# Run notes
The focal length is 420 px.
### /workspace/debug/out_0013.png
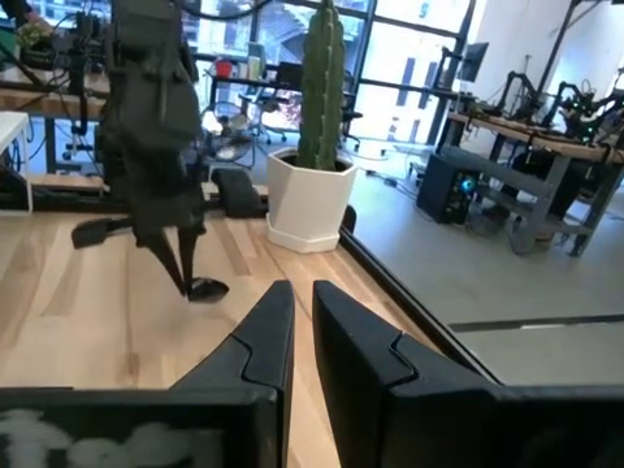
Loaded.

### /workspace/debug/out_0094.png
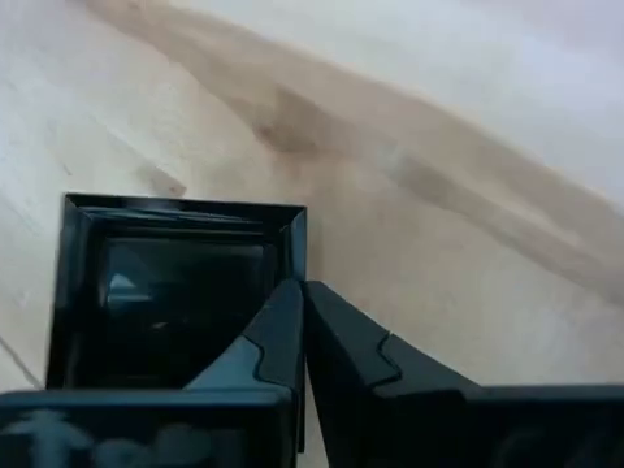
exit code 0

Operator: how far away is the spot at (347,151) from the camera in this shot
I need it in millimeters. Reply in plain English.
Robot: The distance from the camera to the spot at (347,151) comes out to 126 millimetres.
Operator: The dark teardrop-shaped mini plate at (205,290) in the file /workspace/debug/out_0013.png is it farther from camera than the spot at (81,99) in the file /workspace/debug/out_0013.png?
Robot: no
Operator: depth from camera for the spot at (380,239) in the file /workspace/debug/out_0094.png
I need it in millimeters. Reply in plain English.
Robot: The z-distance from the camera to the spot at (380,239) in the file /workspace/debug/out_0094.png is 120 millimetres.
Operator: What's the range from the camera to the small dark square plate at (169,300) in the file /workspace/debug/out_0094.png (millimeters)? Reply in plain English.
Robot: The distance from the camera to the small dark square plate at (169,300) in the file /workspace/debug/out_0094.png comes out to 114 millimetres.
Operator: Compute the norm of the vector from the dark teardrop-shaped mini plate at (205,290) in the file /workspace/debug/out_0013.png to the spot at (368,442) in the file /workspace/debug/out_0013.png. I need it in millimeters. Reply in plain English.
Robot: Taking depth into account, the dark teardrop-shaped mini plate at (205,290) in the file /workspace/debug/out_0013.png and the spot at (368,442) in the file /workspace/debug/out_0013.png are 448 millimetres apart.
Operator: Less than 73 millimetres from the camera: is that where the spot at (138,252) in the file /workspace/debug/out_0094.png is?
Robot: no
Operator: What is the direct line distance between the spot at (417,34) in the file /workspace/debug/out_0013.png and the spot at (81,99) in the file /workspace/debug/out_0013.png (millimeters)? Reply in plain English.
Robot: The straight-line distance between the spot at (417,34) in the file /workspace/debug/out_0013.png and the spot at (81,99) in the file /workspace/debug/out_0013.png is 4235 millimetres.
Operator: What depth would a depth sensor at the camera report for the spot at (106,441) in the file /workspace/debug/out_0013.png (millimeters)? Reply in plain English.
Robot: Measured from the camera, the spot at (106,441) in the file /workspace/debug/out_0013.png is 35 millimetres away.
